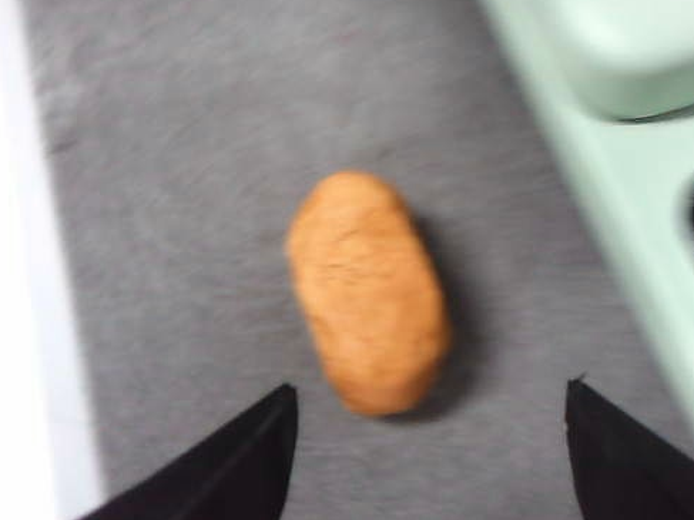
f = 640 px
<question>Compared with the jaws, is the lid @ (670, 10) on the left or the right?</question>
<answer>Right, as far as I can tell.</answer>
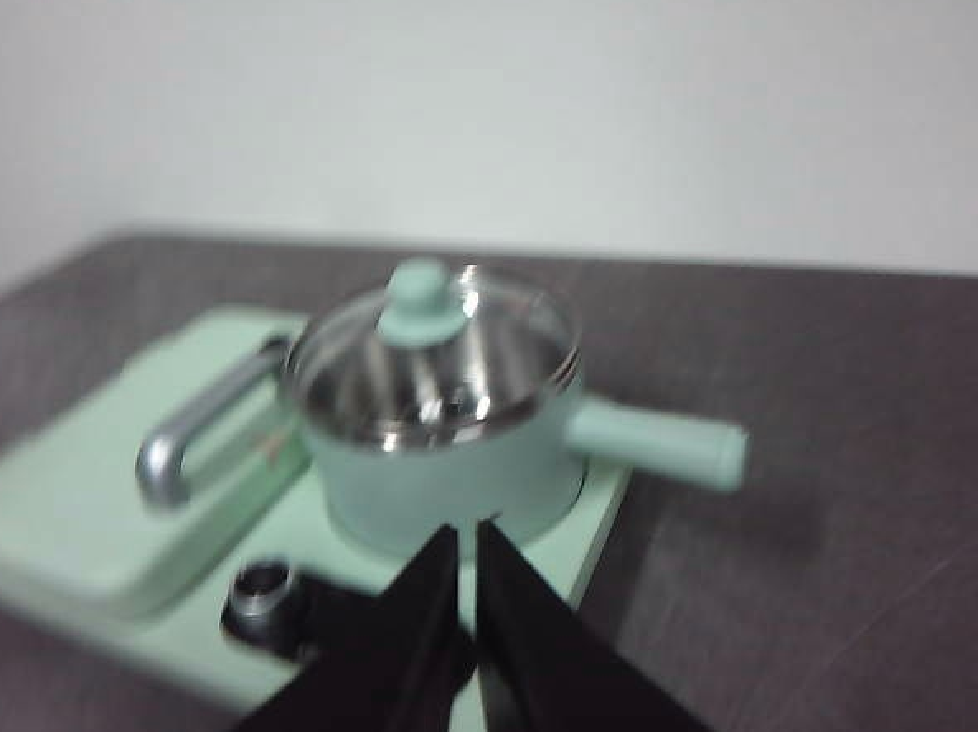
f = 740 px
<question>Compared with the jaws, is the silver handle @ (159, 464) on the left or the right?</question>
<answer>Left, as far as I can tell.</answer>
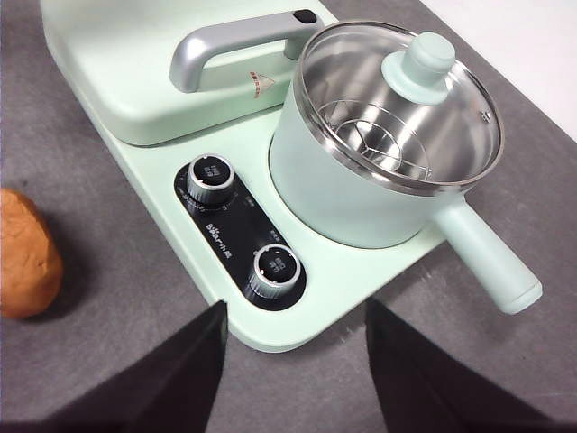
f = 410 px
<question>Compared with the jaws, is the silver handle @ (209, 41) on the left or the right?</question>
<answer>Left, as far as I can tell.</answer>
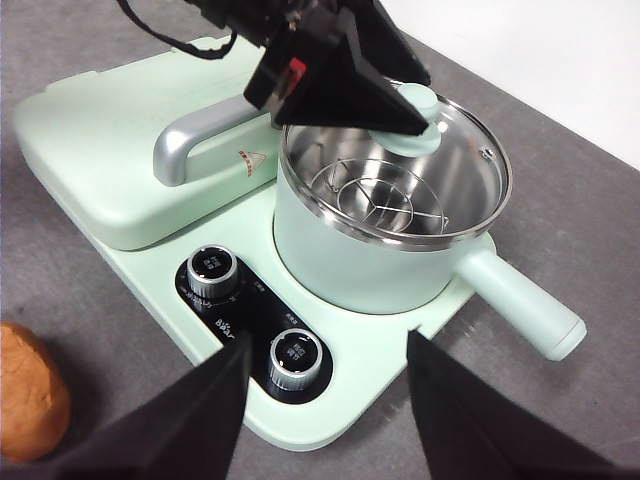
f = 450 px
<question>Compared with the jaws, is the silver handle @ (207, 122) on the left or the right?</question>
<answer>Left, as far as I can tell.</answer>
